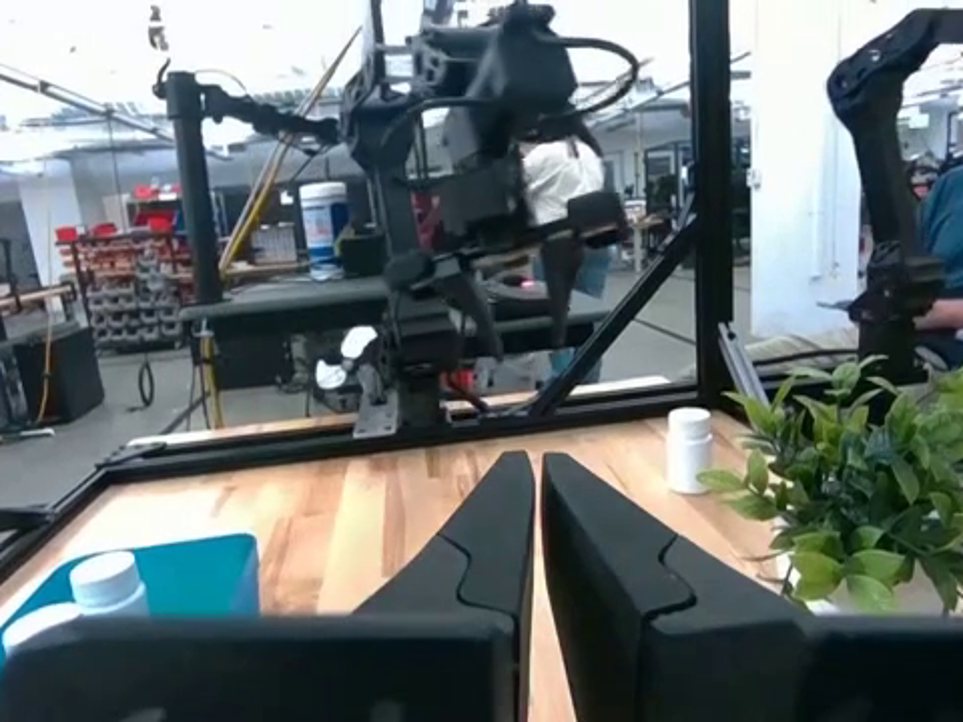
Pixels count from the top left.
Where does the bottle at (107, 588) lie, in cm, relative to the point between the gripper's closed fingertips? Use camera axes x right, y down, z forward.

(-23.1, 11.3, 27.5)

